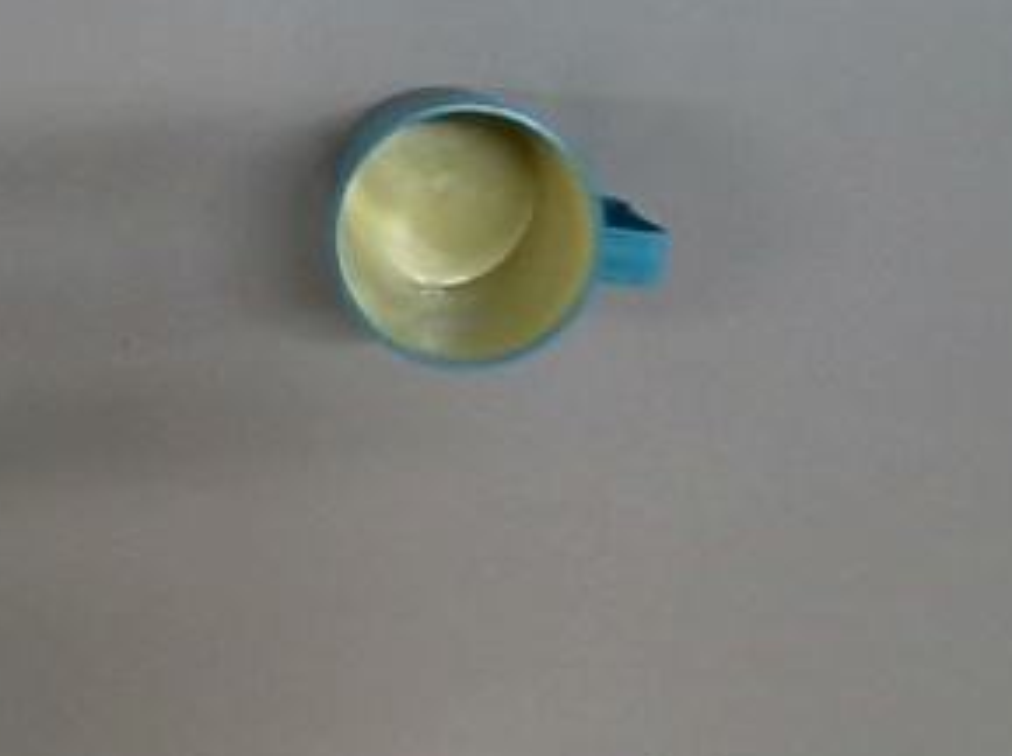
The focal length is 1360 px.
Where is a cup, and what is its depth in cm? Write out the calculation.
Position in the image: (470, 232)
Edge pixels: (354, 130), (567, 328)
Span in pixels = sqrt((567 - 354)**2 + (328 - 130)**2) = 291 px
Real span ~ 9.9 cm
Distance from the camera = focal length * real span / span in pixels = 1360 * 9.9 / 291 = 46.3 cm
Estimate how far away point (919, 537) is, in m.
0.54
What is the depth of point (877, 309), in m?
0.51
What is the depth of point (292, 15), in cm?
48.0
